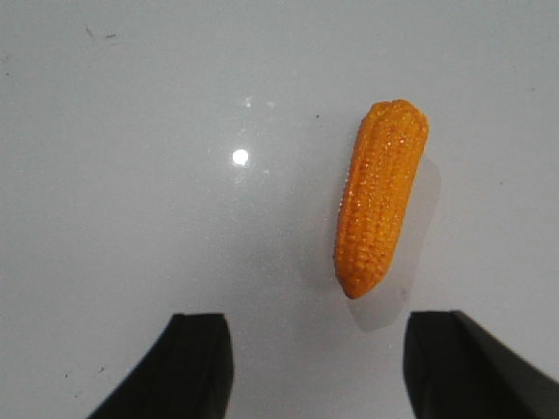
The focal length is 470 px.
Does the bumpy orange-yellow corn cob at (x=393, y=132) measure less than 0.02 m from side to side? No.
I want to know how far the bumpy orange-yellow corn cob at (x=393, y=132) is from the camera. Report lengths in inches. Its depth is about 12.1 in.
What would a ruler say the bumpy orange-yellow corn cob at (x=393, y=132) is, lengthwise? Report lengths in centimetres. Around 13.5 cm, longest side.
